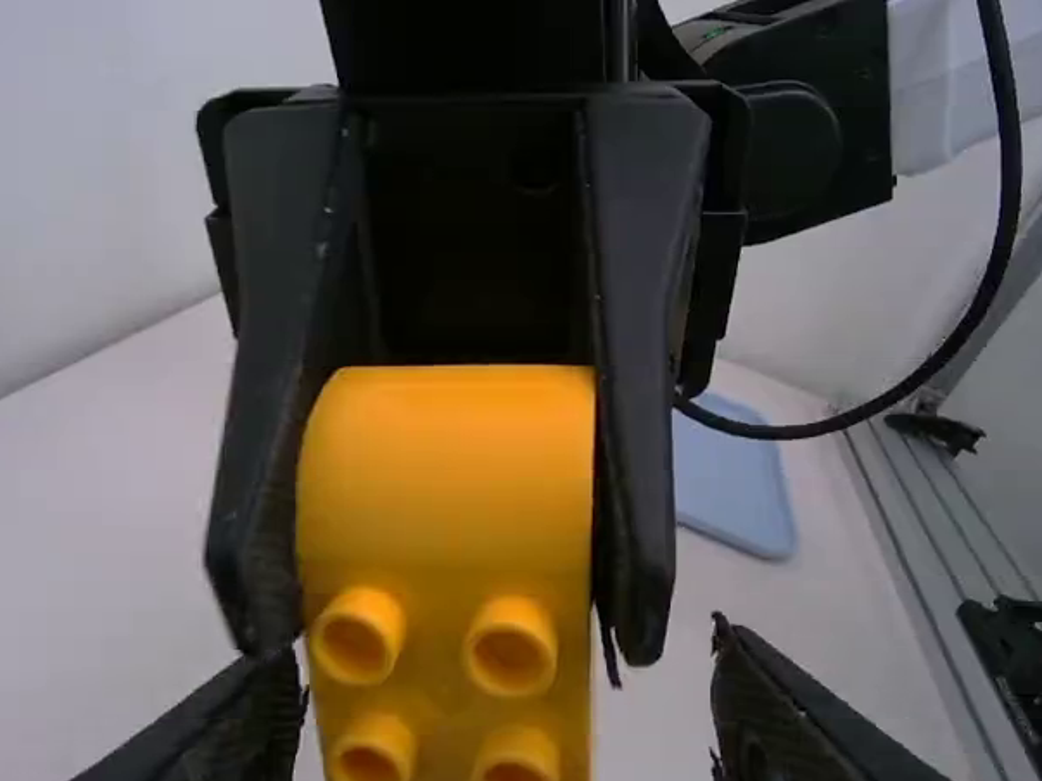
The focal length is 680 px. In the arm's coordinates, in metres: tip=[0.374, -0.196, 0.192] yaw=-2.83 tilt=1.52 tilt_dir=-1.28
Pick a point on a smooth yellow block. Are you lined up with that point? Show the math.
Smooth yellow block: at (448, 491)
Where the gripper would land, going straight down: (507, 666)
Gap right in the image ≈ -0.015 m
Gap up in the image ≈ -0.012 m (measured parallel to the ground, though from here the point appears above the landing spot)
Image right, in the arm's axes = (cos(yaw), sin(yaw)) = (cos(-2.83), sin(-2.83)) = (-0.952, -0.307)
Image up, in the arm's axes = (-sin(yaw), cos(yaw)) = (0.307, -0.952)
Move = gap right × image right + gap up × image up = -0.015 × (-0.952, -0.307) + (-0.012) × (0.307, -0.952) = (0.011, 0.016) m
Target = tip + move = (0.374, -0.196) + (0.011, 0.016) = (0.385, -0.180) m
Length of the move = √(0.011² + 0.016²) = 0.019 m
Lined up (within 0.02 m)? 0.019 < 0.02, so yes
